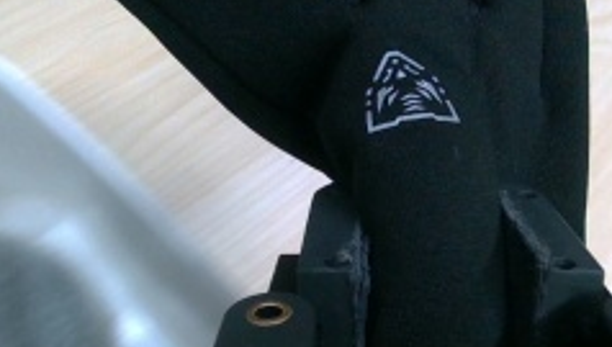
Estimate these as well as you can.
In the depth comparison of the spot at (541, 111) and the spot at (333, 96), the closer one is the spot at (333, 96).
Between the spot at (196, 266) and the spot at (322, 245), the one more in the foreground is the spot at (322, 245).
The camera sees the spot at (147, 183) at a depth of 279 millimetres.
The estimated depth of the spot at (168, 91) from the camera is 306 millimetres.
